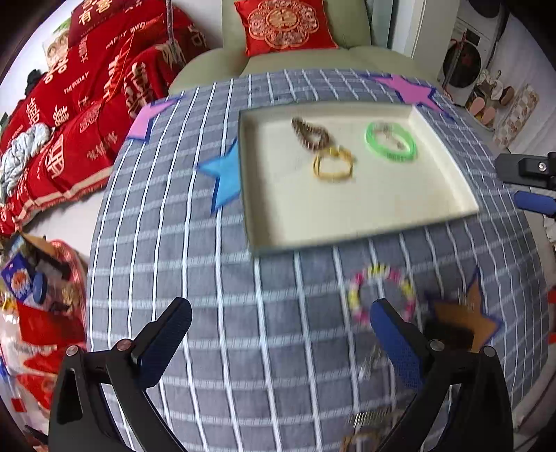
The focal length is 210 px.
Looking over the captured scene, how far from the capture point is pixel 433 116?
30.0 cm

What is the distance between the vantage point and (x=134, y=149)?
299 millimetres

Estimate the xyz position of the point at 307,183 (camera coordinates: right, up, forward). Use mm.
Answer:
(30, 62, 237)

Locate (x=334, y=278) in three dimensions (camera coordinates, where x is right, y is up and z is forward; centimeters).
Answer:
(5.1, -3.9, 19.8)

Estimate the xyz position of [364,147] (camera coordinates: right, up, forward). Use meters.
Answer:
(0.113, 0.122, 0.257)

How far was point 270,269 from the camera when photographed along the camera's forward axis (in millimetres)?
205

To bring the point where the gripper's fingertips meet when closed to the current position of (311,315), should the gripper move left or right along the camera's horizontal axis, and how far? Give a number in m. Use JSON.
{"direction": "right", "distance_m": 0.028}

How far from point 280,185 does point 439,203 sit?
0.207 m

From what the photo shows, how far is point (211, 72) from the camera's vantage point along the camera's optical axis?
530 millimetres

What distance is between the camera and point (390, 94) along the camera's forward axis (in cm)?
32.3

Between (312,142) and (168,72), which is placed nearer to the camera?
(312,142)

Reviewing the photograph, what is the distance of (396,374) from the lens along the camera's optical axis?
155 millimetres

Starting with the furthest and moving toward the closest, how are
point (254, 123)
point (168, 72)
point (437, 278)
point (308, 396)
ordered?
1. point (168, 72)
2. point (254, 123)
3. point (437, 278)
4. point (308, 396)

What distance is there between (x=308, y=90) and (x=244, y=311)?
0.374 m

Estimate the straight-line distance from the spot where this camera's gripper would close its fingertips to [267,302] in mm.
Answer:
68

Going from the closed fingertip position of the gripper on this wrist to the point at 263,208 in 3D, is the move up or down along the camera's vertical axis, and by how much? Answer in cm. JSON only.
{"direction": "up", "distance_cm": 6.6}

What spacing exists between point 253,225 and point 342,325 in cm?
13.0

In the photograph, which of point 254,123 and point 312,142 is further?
point 254,123

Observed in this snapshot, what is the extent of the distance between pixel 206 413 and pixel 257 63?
96.0cm

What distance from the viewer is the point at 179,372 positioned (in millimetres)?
168

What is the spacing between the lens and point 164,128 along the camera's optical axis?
1.025 ft

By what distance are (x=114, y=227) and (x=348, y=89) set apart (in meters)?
0.465

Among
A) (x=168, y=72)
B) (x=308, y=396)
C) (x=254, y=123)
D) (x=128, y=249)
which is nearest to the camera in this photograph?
(x=308, y=396)

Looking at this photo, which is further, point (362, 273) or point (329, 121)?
point (329, 121)

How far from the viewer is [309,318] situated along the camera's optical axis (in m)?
0.185

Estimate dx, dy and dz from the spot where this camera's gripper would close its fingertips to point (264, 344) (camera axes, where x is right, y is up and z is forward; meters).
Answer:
(-0.015, -0.062, 0.047)

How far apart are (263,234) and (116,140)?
3.374 ft
